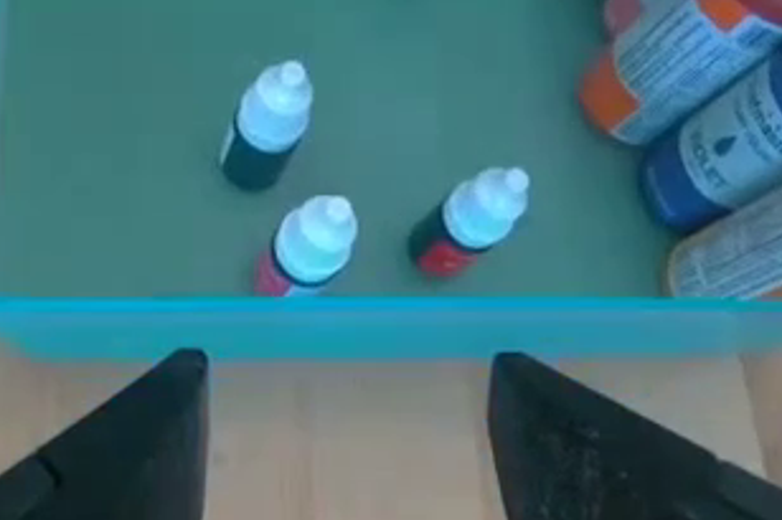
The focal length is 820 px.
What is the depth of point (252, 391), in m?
0.22
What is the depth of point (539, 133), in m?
0.27
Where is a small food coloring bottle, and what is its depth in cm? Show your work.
Pixel: (481, 211)
Edges: (450, 196), (495, 245)
Size in the image = √((495 − 450)² + (245 − 196)²) = 67 px
Real size ≈ 1.7 cm
Distance = focal length × real size ÷ size in the image = 820 × 1.7 ÷ 67 = 20.8 cm
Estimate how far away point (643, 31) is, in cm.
24.2
